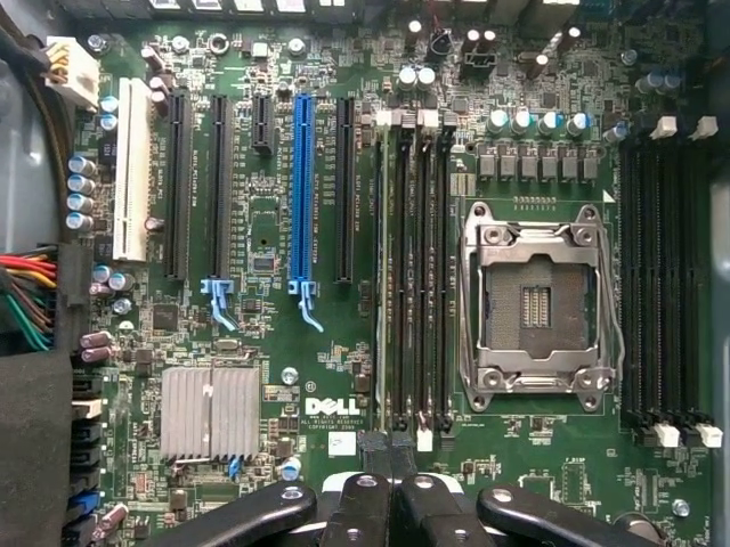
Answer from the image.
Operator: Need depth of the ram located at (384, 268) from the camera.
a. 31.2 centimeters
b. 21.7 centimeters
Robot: b
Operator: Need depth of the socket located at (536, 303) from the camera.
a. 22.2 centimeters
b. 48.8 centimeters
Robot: a
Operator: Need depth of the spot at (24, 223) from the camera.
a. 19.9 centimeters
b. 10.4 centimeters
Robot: a
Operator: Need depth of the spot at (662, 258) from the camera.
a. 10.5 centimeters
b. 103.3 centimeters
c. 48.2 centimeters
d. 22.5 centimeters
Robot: d
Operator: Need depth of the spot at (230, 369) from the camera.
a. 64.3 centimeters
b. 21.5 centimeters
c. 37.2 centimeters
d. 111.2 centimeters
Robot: b
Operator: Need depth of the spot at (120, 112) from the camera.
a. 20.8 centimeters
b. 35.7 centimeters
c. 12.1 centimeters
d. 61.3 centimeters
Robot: a
